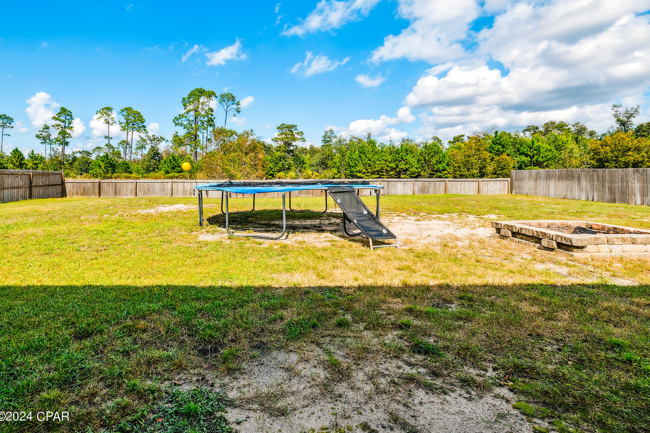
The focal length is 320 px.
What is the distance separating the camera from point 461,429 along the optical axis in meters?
1.64

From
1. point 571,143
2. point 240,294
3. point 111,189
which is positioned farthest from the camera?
point 571,143

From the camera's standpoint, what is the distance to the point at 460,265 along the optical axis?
468 cm

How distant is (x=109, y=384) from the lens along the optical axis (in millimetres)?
1942

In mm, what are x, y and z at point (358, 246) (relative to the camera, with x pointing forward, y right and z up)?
(6113, 638, -566)

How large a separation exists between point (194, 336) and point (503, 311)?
8.98 feet

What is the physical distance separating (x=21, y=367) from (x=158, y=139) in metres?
60.5

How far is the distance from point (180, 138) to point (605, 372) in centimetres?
3973

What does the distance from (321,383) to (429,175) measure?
3710 cm

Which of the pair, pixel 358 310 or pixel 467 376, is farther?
pixel 358 310

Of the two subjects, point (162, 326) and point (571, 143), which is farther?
point (571, 143)

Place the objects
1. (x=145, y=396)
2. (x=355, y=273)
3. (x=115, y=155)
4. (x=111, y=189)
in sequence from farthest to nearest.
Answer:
(x=115, y=155) > (x=111, y=189) > (x=355, y=273) > (x=145, y=396)

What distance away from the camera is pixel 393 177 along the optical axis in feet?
120

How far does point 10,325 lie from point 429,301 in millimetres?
3730

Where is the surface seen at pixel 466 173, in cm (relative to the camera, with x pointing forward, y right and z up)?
(3363, 1473, 451)

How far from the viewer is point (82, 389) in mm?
1886

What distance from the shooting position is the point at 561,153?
36.9m

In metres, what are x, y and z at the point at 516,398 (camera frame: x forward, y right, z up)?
(1.85, 1.10, -1.05)

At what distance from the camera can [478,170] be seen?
1299 inches

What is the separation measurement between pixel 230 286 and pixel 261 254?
166 cm

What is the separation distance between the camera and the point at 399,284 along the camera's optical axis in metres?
3.87

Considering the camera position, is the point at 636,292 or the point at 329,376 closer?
the point at 329,376

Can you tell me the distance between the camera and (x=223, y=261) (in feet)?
16.1
